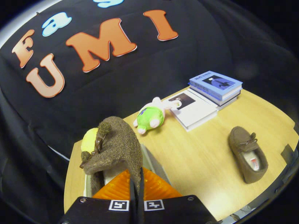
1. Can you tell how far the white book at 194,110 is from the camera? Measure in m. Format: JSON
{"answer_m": 0.508}
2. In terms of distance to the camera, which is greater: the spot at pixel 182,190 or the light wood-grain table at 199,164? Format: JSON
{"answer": "light wood-grain table at 199,164"}
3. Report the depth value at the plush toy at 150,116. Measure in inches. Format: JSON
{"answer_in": 18.7}
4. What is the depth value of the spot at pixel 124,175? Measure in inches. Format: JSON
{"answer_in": 4.5}
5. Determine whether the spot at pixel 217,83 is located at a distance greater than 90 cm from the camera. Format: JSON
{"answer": false}
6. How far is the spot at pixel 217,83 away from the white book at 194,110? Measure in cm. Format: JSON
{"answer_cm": 19.9}
